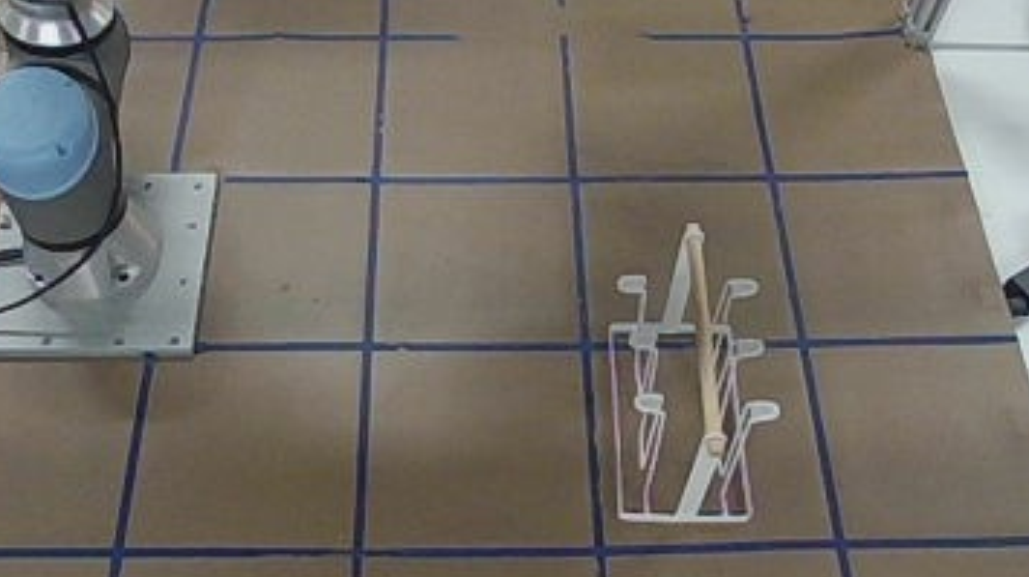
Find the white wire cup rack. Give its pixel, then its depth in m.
(682, 418), 1.132 m
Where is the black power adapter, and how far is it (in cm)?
(1021, 291), 127.4 cm
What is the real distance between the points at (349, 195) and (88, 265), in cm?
31.9
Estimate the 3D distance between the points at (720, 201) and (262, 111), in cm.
58.4
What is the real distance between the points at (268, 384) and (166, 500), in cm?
16.6
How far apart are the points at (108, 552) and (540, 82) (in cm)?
78.5
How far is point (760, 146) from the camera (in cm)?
132.4
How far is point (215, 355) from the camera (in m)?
1.18
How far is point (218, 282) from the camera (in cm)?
122.6
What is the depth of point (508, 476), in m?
1.10
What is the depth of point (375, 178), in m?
1.30
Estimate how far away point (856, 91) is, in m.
1.36
